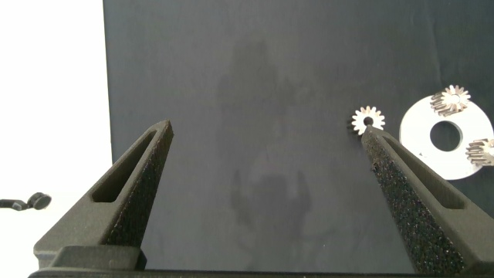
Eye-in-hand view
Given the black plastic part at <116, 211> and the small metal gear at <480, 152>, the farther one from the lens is the small metal gear.
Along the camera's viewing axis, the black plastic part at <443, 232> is 72 millimetres out.
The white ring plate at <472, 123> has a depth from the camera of 402 millimetres.
